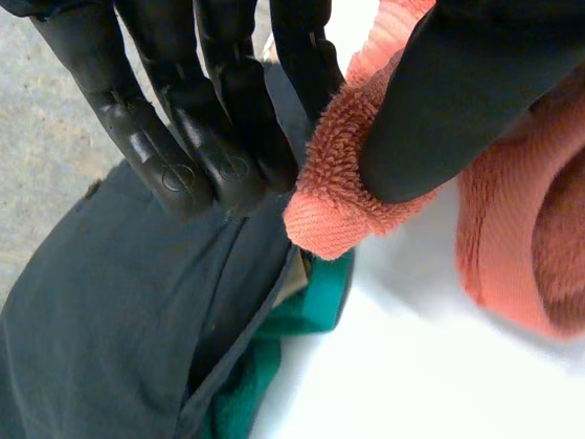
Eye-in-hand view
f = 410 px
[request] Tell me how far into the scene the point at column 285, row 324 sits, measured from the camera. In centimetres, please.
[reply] 24.5 cm
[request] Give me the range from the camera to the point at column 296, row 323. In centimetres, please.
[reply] 24.4 cm
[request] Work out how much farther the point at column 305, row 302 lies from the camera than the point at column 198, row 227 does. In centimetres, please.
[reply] 3.6 cm
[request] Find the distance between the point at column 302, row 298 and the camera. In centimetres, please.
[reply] 24.0 cm
